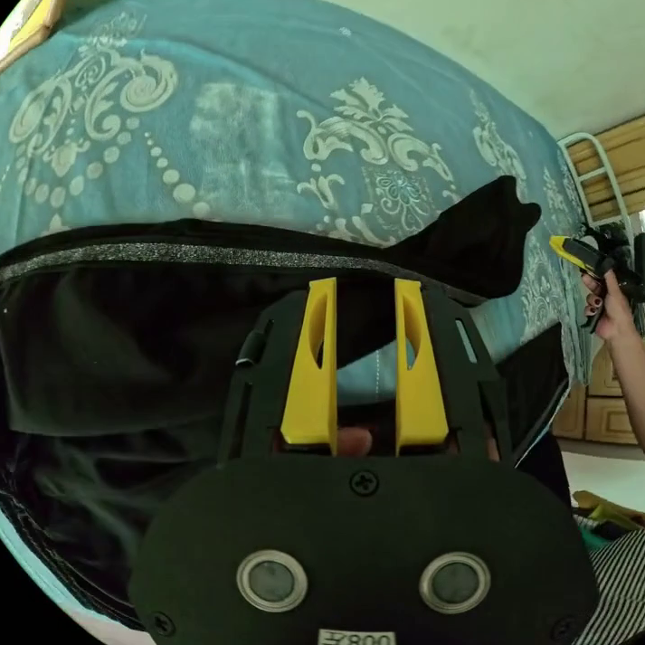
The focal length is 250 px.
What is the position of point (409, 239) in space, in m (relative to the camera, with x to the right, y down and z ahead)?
(0.086, -0.083, 0.236)

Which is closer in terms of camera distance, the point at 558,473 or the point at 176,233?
the point at 176,233

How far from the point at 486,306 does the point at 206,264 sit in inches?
12.43

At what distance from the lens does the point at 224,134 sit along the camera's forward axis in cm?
17.4

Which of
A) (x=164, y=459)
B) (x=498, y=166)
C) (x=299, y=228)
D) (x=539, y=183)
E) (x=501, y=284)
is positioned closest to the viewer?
(x=164, y=459)

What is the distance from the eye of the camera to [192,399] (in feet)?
0.48

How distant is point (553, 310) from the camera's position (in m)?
0.39

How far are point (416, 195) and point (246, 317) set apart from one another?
0.22 meters

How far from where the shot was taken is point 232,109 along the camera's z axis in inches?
6.88

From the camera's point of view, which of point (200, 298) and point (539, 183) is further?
point (539, 183)

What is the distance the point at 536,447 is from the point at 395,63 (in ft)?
2.41

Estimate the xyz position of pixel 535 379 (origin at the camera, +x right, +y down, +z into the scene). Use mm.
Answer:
(352, 109, 327)

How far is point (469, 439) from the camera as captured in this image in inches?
2.29

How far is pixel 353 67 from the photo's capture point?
0.22 meters

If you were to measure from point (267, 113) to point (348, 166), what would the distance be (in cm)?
9.7

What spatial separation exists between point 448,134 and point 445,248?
8.75 inches

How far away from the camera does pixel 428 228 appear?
0.819 ft

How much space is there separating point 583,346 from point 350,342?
67.4 centimetres

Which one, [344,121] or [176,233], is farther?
[344,121]

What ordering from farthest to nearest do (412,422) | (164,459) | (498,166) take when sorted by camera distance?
(498,166) > (164,459) > (412,422)

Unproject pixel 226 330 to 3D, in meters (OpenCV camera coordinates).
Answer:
(-0.063, 0.006, 0.164)

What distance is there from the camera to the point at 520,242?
32.0 centimetres

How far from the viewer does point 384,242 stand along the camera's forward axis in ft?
0.76
